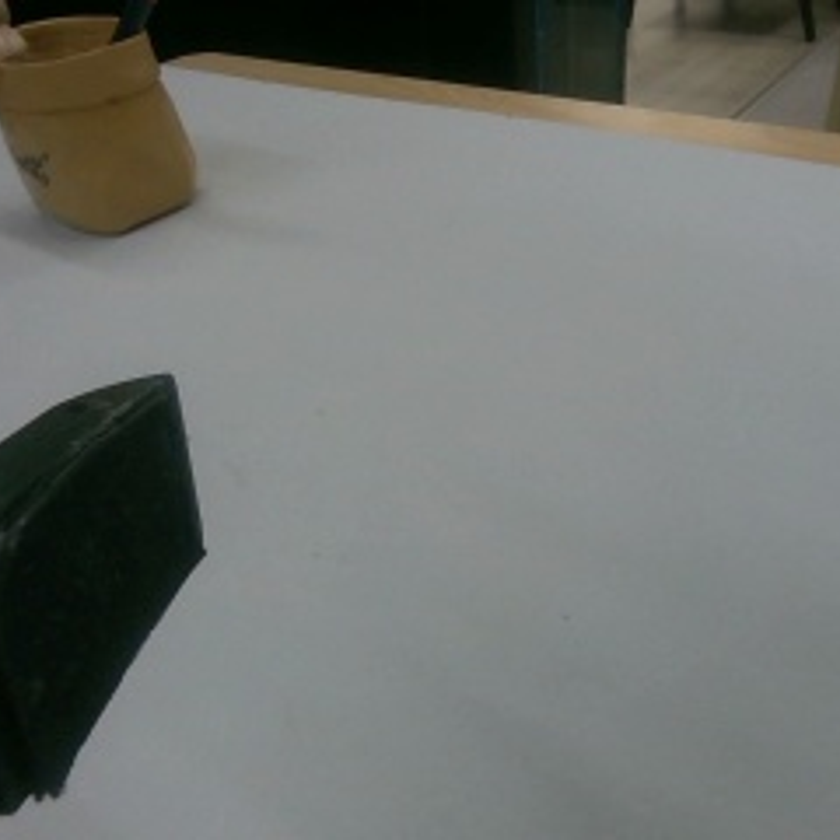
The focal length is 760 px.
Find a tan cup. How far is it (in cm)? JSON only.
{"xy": [89, 113], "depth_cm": 32.2}
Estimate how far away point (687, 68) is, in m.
2.825
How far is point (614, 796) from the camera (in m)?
0.148
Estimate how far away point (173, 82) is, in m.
0.547
